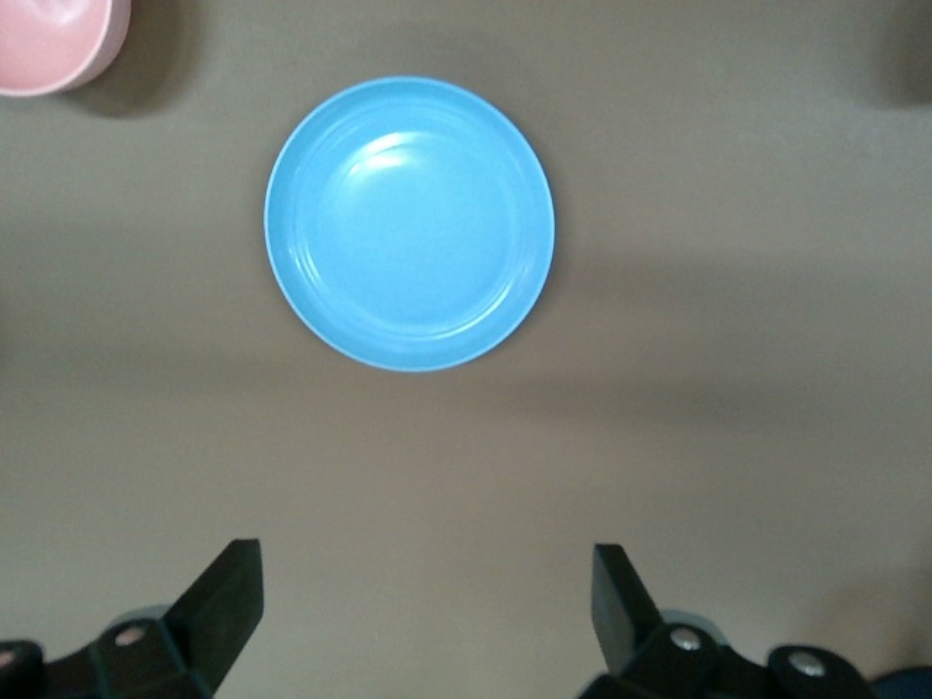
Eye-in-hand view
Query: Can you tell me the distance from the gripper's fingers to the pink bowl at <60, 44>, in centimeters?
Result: That's about 41.0 cm.
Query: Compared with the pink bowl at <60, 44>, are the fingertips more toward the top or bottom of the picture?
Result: The fingertips are closer to the bottom edge than the pink bowl at <60, 44>.
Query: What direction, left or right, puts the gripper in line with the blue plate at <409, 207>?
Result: I'm going with left.
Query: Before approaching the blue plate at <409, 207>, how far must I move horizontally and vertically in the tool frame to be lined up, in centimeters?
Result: Move the gripper 2.9 cm left and 13.4 cm up.
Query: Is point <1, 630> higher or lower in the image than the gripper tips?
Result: Point <1, 630> is lower in the image.
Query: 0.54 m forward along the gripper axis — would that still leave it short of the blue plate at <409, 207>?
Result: No.
